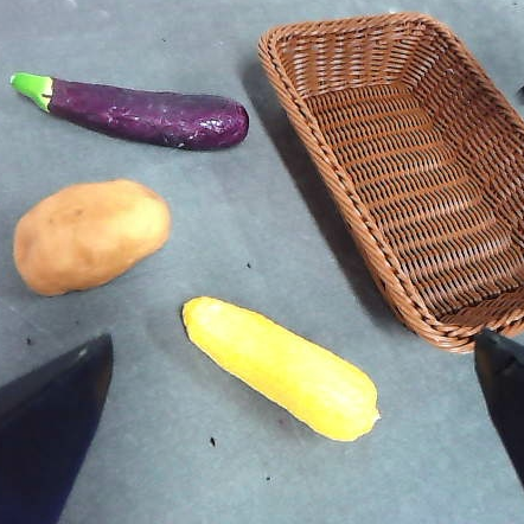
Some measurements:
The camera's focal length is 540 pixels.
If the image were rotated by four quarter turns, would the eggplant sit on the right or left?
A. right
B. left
B
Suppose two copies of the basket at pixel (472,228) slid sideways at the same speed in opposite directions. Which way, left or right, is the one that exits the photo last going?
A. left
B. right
A
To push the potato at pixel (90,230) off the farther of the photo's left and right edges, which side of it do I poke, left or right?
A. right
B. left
B
